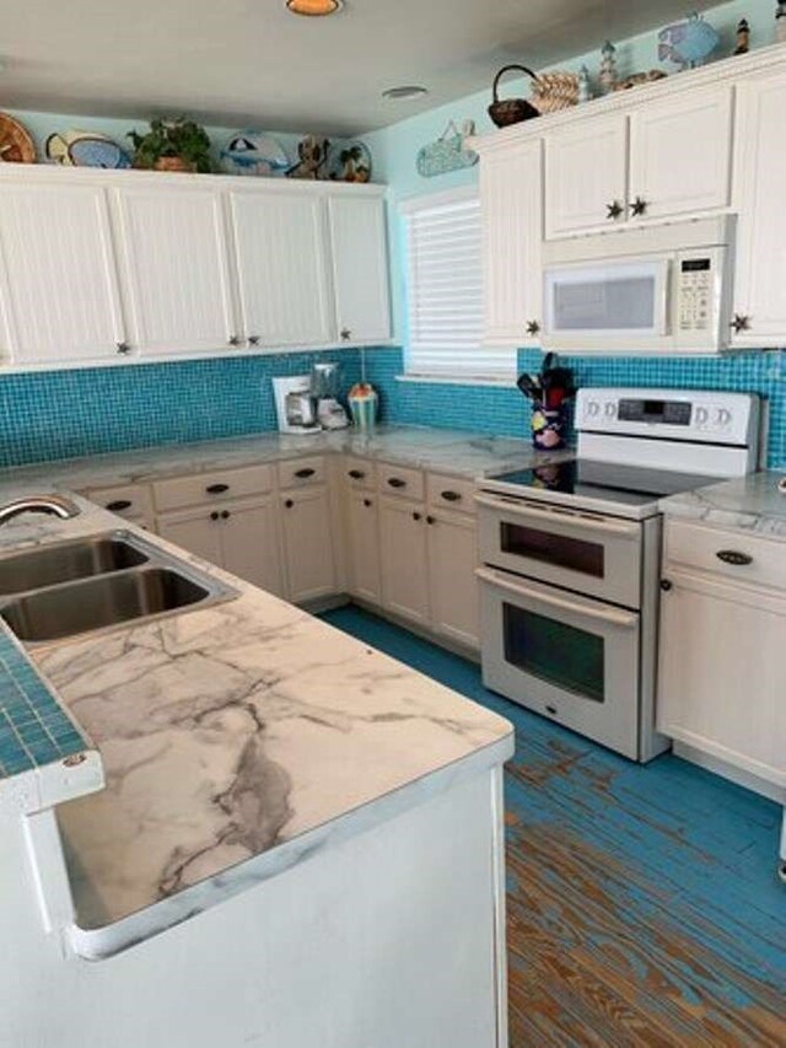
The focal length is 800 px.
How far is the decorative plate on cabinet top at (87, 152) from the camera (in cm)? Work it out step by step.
Edges: (44, 146), (128, 153)
True size ≈ 36.9 cm
Apparent size = √((128 − 44)² + (153 − 146)²) = 84 px
Distance from the camera = focal length × true size / apparent size = 800 × 36.9 / 84 = 351.4 cm
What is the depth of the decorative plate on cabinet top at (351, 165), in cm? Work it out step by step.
Edges: (332, 163), (371, 163)
True size ≈ 20.9 cm
Apparent size = 371 − 332 = 39 px
Distance from the camera = focal length × true size / apparent size = 800 × 20.9 / 39 = 428.7 cm
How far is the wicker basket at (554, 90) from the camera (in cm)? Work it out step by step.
Edges: (531, 93), (579, 93)
True size ≈ 17.2 cm
Apparent size = 579 − 531 = 48 px
Distance from the camera = focal length × true size / apparent size = 800 × 17.2 / 48 = 286.7 cm
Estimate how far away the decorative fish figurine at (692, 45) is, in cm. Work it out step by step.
Edges: (657, 42), (720, 42)
True size ≈ 19.7 cm
Apparent size = 720 − 657 = 63 px
Distance from the camera = focal length × true size / apparent size = 800 × 19.7 / 63 = 250.2 cm
